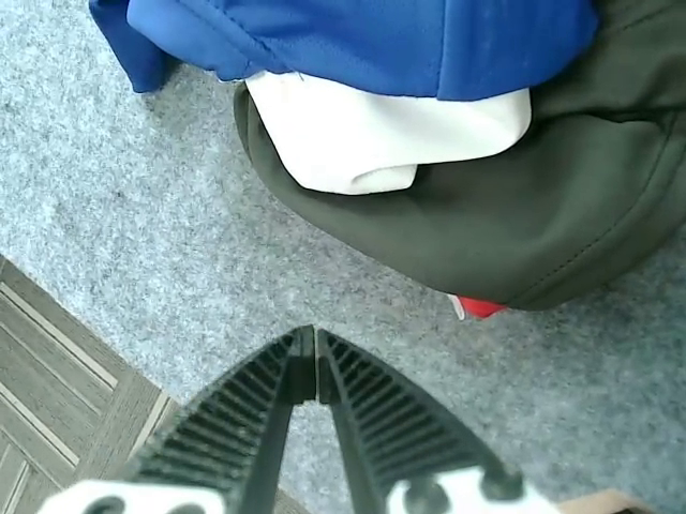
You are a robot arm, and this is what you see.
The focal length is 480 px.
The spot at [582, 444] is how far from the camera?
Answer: 187 mm.
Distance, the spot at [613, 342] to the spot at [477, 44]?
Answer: 126 mm.
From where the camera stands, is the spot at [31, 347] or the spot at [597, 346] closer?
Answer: The spot at [597, 346].
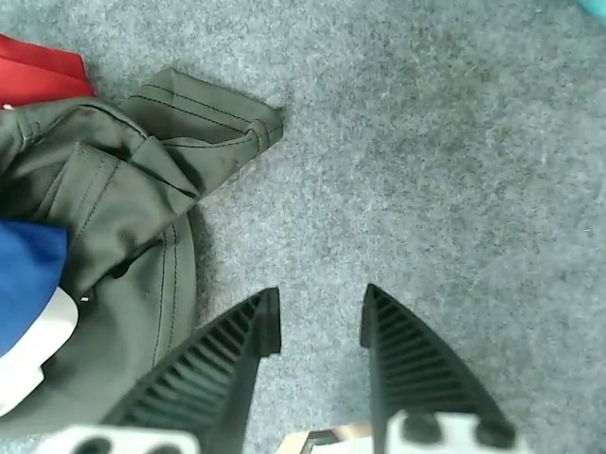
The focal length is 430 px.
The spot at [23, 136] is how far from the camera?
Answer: 176 mm.
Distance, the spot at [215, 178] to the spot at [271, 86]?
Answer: 58 mm.
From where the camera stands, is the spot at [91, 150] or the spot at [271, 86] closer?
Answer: The spot at [91, 150].
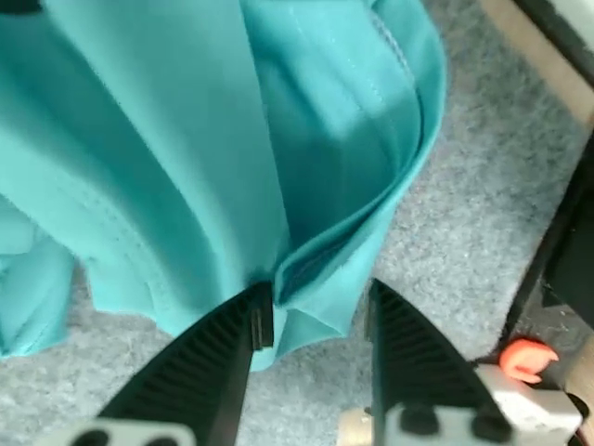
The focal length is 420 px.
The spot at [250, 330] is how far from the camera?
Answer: 116 mm.
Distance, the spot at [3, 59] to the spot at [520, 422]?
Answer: 216 mm.
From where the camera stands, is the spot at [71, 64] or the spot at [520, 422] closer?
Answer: The spot at [71, 64].
